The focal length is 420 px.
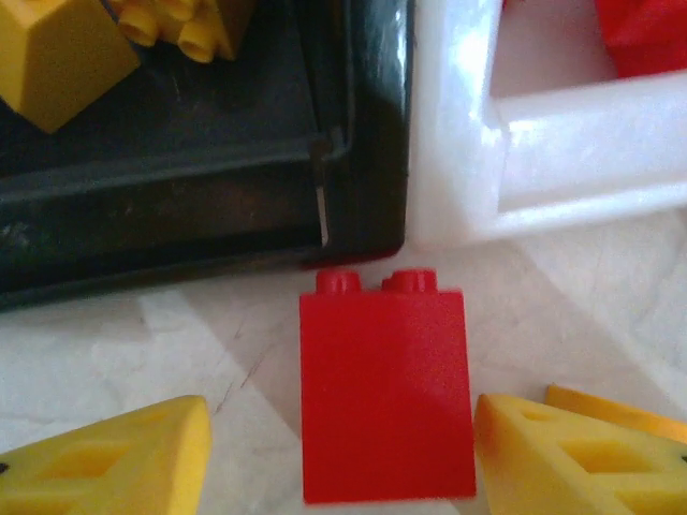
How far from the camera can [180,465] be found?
7.7cm

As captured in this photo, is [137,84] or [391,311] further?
[137,84]

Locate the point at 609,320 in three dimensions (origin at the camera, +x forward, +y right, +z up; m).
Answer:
(0.112, 0.073, -0.017)

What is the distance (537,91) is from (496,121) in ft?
0.212

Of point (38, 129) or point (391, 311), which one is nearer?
point (391, 311)

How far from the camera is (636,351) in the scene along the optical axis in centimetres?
11.1

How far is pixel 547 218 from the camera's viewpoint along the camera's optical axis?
0.267ft

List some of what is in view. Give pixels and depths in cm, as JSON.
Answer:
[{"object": "red lego", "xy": [386, 398], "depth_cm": 7.7}]

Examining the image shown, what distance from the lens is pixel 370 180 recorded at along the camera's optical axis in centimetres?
7.0

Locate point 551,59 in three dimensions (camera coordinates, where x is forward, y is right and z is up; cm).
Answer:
(12.0, 6.2, 5.7)

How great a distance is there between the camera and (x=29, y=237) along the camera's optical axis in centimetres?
7.2

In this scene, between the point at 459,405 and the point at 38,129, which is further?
the point at 38,129

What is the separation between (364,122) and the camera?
0.063 metres

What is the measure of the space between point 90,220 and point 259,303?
0.048 metres

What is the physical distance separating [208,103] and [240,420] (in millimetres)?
84

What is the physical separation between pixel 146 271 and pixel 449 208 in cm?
5.7

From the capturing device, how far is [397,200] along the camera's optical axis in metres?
0.073

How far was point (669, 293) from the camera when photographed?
0.114 metres
